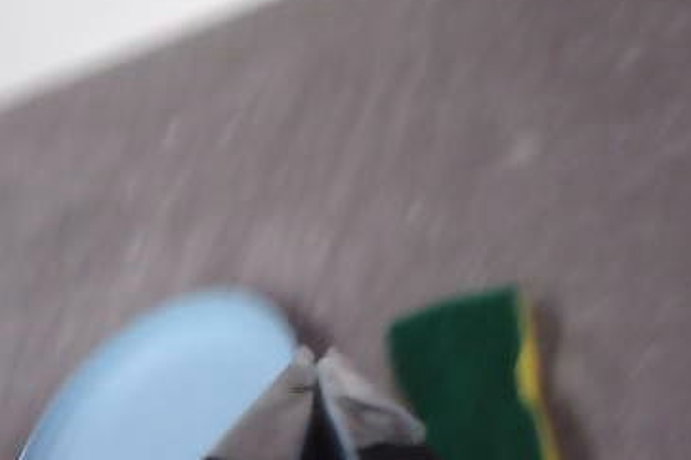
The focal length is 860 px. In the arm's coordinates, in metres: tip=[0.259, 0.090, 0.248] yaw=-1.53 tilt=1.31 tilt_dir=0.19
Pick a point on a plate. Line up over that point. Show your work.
Plate: at (142, 417)
Going straight down, the gripper lands: below the picture
Error right in the picture: about -0.242 m
Error up in the picture: about 0.244 m
Picture right, in the arm's axes = (cos(yaw), sin(yaw)) = (cos(-1.53), sin(-1.53)) = (0.041, -0.999)
Picture up, in the arm's axes = (-sin(yaw), cos(yaw)) = (0.999, 0.041)
Move = error right * picture right + error up * picture up = -0.242 * (0.041, -0.999) + 0.244 * (0.999, 0.041) = (0.234, 0.252) m
New position = tip + move = (0.259, 0.090) + (0.234, 0.252) = (0.493, 0.342) m
Distance to move = sqrt(0.234^2 + 0.252^2) = 0.344 m
Lined up to begin with (within 0.02 m)? 0.344 >= 0.02, so no
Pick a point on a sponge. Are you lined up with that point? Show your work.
Sponge: at (476, 390)
Going straight down, the gripper lands: below the picture
Error right in the picture: about -0.027 m
Error up in the picture: about 0.158 m
Picture right, in the arm's axes = (cos(yaw), sin(yaw)) = (cos(-1.53), sin(-1.53)) = (0.041, -0.999)
Picture up, in the arm's axes = (-sin(yaw), cos(yaw)) = (0.999, 0.041)
Move = error right * picture right + error up * picture up = -0.027 * (0.041, -0.999) + 0.158 * (0.999, 0.041) = (0.157, 0.033) m
New position = tip + move = (0.259, 0.090) + (0.157, 0.033) = (0.416, 0.123) m
Distance to move = sqrt(0.157^2 + 0.033^2) = 0.160 m
Lined up (within 0.02 m)? 0.160 >= 0.02, so no
